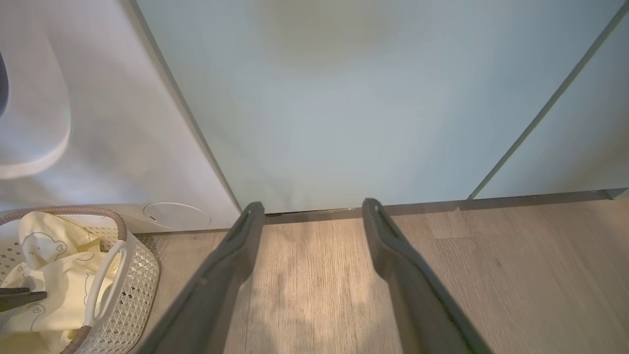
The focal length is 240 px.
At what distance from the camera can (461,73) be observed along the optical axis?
0.776ft

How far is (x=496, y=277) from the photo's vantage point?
0.45 metres

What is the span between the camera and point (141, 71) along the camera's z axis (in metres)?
0.21

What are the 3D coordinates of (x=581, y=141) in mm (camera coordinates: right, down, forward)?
(399, -56, 338)

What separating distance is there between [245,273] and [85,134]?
31.1cm

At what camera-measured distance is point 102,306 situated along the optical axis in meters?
0.31

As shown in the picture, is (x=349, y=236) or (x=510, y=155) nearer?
(x=510, y=155)

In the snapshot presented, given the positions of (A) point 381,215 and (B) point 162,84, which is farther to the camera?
(B) point 162,84

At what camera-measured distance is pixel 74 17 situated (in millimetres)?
168

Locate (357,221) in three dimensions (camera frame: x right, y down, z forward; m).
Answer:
(0.090, 0.095, 0.518)

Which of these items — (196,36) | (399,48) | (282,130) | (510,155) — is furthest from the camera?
(510,155)

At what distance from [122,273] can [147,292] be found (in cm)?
9.6

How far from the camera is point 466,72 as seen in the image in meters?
0.24

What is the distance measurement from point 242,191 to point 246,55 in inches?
8.57

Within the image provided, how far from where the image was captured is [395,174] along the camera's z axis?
369mm

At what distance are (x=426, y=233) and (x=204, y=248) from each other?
465mm

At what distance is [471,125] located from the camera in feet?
0.97

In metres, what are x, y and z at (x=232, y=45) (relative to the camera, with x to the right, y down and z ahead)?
(-0.070, -0.112, 0.199)

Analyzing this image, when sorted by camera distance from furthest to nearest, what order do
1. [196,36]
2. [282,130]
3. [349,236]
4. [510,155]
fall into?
1. [349,236]
2. [510,155]
3. [282,130]
4. [196,36]

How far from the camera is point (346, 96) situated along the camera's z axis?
249mm

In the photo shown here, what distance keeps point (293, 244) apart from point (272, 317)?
13.7cm

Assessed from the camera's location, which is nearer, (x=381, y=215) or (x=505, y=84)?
(x=381, y=215)

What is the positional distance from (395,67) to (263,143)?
16.8cm
